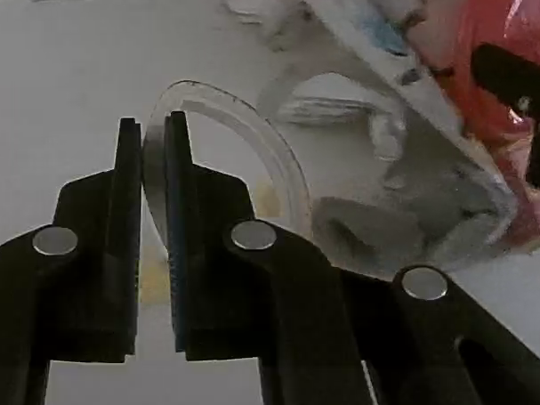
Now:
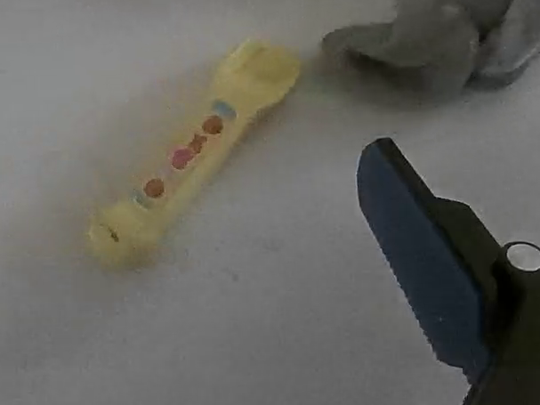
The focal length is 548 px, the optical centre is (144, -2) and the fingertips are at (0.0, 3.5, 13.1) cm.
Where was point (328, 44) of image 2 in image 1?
[321, 207]
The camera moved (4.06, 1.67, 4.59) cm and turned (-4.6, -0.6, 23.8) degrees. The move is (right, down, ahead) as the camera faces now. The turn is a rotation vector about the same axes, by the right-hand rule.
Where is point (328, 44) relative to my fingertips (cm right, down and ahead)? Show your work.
In image 1: (321, 207)
Lens distortion: too large to triangulate
Estimated depth ~ 15.2 cm
Right of the camera ~ 5.3 cm
Down from the camera ~ 1.3 cm
Offset = (right, down, depth) - fingertips = (5.3, 1.3, 15.2) - (0.0, 3.5, 13.1) = (5.3, -2.2, 2.1) cm
Is that point where the fingertips would close? no
